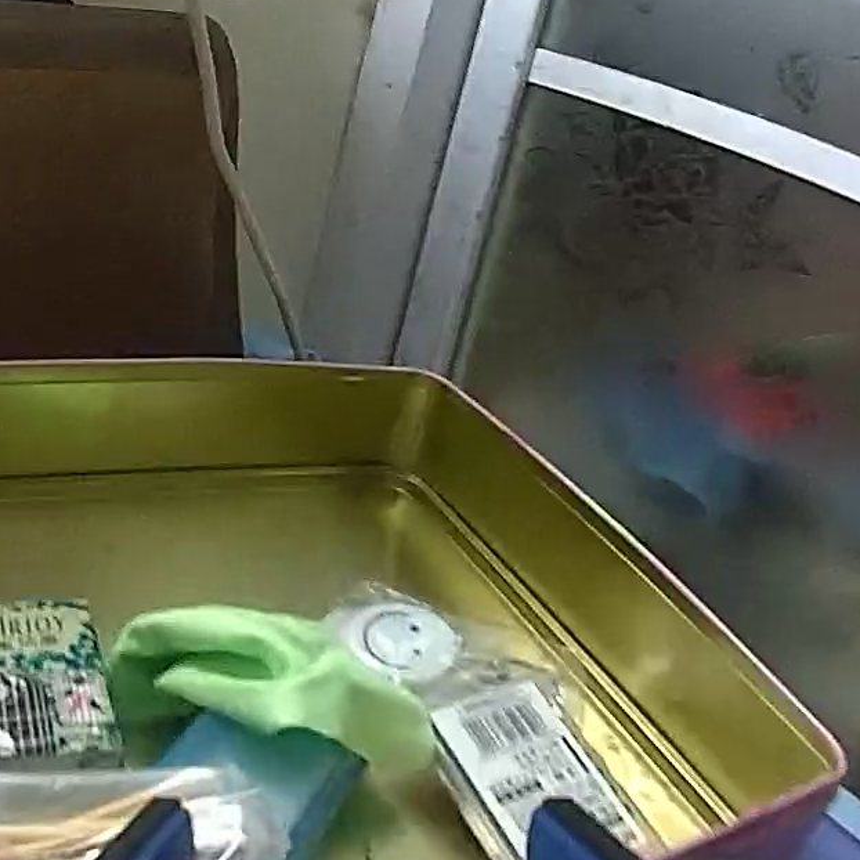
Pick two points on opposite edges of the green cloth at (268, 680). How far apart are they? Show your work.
True size ≈ 10.4 cm
Edges: (111, 653), (424, 708)
Size in the image = √((424 - 111)² + (708 - 653)²) = 318 px
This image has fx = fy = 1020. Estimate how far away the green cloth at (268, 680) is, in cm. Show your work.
Depth = focal length × true size / size in the image = 1020 × 10.4 / 318 = 33.4 cm
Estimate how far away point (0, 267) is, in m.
0.463
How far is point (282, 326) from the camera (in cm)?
68.0
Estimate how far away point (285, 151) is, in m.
0.603
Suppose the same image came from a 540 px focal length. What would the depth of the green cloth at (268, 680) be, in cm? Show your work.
Depth = focal length × true size / size in the image = 540 × 10.4 / 318 = 17.7 cm
